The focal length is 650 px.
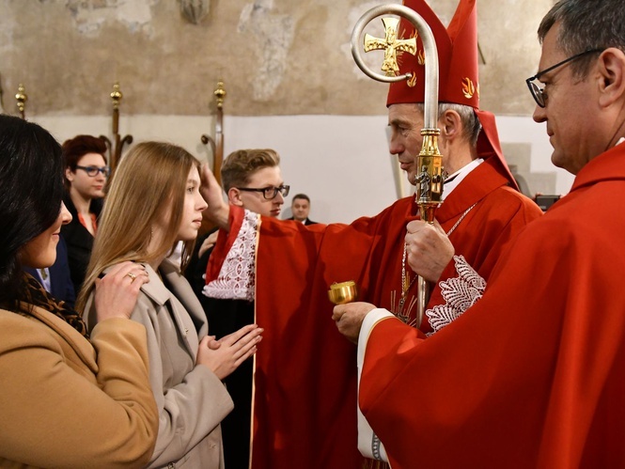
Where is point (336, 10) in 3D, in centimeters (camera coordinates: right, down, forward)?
(28, -255, 737)

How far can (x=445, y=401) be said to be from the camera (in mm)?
1184

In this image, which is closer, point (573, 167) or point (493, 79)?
point (573, 167)

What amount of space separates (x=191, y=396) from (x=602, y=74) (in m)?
1.29

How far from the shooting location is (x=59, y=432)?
3.66 ft

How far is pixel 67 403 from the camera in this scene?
113cm

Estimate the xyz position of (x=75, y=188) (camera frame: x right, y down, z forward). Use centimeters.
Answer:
(-141, -27, 385)

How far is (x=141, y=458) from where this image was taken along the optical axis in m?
1.25

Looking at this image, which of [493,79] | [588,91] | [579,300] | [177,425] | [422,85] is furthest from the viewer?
[493,79]

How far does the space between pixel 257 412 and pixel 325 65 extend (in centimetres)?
566

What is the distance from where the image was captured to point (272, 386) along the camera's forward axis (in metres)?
2.40

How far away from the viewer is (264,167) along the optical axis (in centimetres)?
349

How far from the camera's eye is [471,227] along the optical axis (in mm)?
1961

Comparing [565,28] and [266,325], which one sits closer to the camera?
[565,28]

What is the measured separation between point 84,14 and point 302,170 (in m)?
3.18

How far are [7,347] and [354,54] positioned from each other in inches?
43.4

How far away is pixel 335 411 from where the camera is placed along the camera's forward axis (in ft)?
7.67

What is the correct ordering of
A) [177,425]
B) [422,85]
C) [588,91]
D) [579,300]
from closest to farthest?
1. [579,300]
2. [588,91]
3. [177,425]
4. [422,85]

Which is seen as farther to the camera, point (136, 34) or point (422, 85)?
point (136, 34)

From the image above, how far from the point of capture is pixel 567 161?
138 cm

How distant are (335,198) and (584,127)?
6.03 metres

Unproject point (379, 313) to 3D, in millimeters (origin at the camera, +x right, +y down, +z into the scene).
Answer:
(168, 198, 1619)

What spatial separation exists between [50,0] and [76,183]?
15.7 ft
